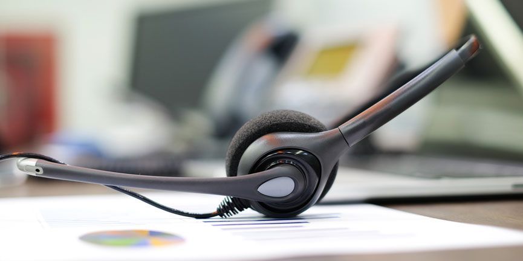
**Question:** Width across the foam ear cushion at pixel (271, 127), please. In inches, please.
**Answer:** I'd say 2.0 in.

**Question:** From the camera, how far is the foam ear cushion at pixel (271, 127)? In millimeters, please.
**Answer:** I'd say 408 mm.

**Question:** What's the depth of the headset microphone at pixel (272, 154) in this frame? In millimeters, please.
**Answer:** Maybe 400 mm.

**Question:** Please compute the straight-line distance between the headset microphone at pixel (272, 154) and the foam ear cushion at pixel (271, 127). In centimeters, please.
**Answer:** It's about 1.6 cm.

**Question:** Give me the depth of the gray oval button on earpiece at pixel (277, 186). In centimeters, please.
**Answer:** Roughly 39.8 cm from the viewpoint.

